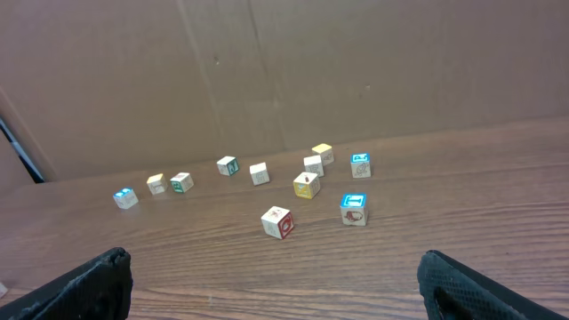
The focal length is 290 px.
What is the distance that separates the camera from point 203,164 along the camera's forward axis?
702mm

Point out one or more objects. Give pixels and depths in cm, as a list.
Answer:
- cardboard wall (284, 72): 58.3 cm
- red-marked cube (277, 221): 37.8 cm

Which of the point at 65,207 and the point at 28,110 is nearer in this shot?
the point at 65,207

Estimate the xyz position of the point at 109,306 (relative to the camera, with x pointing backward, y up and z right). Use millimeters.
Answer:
(-81, -42, -49)

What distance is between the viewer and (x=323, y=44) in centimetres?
54.3

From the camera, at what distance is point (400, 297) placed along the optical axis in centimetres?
27.4

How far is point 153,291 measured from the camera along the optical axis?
1.175 ft

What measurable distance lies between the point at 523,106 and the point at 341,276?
1.583ft

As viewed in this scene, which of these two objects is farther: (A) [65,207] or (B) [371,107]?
(A) [65,207]

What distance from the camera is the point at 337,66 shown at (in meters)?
0.557

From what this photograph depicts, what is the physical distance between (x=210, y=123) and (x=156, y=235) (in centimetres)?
29.4

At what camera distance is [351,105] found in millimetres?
585

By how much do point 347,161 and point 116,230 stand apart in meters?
0.437

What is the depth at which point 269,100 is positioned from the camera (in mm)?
617

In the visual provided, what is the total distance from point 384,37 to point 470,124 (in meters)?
0.238

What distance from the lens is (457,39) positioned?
0.494 meters

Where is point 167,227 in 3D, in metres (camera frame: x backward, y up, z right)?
(-0.485, -0.115, -0.193)

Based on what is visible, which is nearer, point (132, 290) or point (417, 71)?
point (132, 290)
